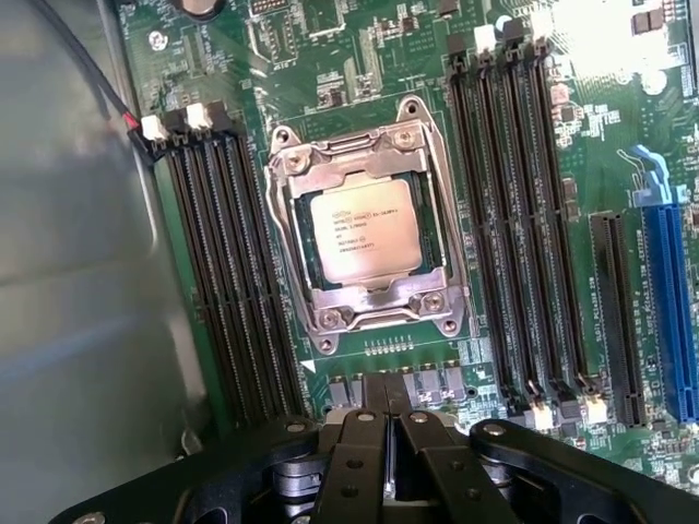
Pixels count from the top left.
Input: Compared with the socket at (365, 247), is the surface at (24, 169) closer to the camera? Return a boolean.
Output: True
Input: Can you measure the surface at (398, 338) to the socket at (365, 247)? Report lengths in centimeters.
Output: Approx. 4.4 centimeters.
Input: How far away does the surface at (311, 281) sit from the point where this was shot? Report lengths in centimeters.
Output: Approx. 19.0 centimeters.
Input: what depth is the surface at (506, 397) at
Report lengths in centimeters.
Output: Approx. 17.9 centimeters.
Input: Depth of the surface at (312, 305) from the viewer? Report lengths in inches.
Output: Approx. 7.5 inches.
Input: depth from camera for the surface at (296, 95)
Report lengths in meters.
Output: Approx. 0.183 meters.
